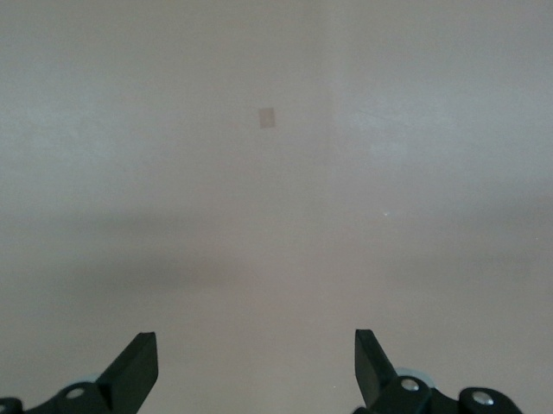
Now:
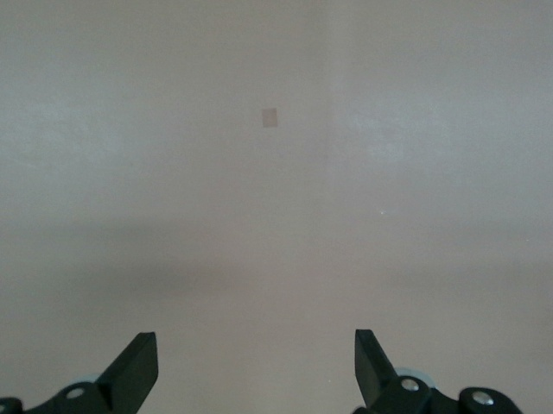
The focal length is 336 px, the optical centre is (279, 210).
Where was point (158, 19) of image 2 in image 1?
[147, 16]
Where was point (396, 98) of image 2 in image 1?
[399, 94]
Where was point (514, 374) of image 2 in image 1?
[524, 376]
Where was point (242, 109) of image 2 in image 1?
[238, 110]
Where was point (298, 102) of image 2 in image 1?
[296, 100]
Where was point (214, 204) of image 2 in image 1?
[212, 209]
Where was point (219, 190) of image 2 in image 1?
[216, 194]
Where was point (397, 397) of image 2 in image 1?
on the gripper
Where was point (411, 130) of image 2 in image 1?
[415, 127]
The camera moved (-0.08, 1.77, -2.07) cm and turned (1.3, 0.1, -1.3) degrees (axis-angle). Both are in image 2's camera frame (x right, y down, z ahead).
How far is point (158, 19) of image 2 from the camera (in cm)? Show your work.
In image 1: (147, 16)
Lens distortion: small
Corrected for the turn = (147, 16) rotated by (-1.3, -0.1, 1.3) degrees = (152, 23)
Disparity in x = 152 - 158 = -6 px, too small to triangulate
Estimated depth: about 51.4 cm
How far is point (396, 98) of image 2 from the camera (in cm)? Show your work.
In image 1: (399, 94)
Lens distortion: small
Corrected for the turn = (399, 94) rotated by (-1.3, -0.1, 1.3) degrees = (400, 105)
Disparity in y = 105 - 98 = 7 px, too small to triangulate
Estimated depth: about 54.3 cm
